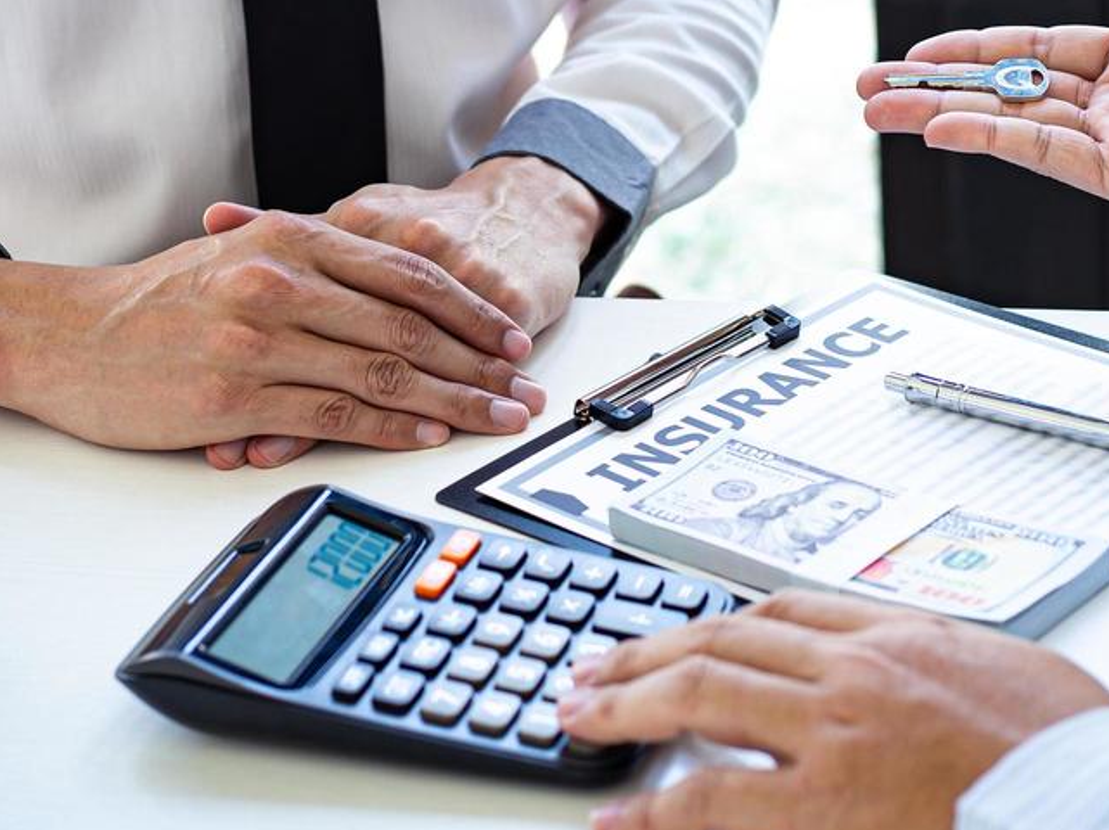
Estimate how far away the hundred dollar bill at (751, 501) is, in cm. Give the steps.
Edge pixels: (621, 504), (877, 514)
Real size: about 11.5 cm
Apparent size = sqrt((877 - 621)^2 + (514 - 504)^2) = 256 px
Focal length: about 2360 px
Distance from the camera = focal length * real size / apparent size = 2360 * 11.5 / 256 = 106.0 cm
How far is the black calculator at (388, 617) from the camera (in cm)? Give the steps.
Edge pixels: (147, 628), (644, 753)
Real size: about 20.9 cm
Apparent size = sqrt((644 - 147)^2 + (753 - 628)^2) = 512 px
Distance from the camera = focal length * real size / apparent size = 2360 * 20.9 / 512 = 96.3 cm
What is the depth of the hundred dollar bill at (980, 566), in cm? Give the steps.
Edge pixels: (846, 588), (1108, 558)
Real size: about 11.3 cm
Apparent size = sqrt((1108 - 846)^2 + (588 - 558)^2) = 264 px
Distance from the camera = focal length * real size / apparent size = 2360 * 11.3 / 264 = 101.0 cm
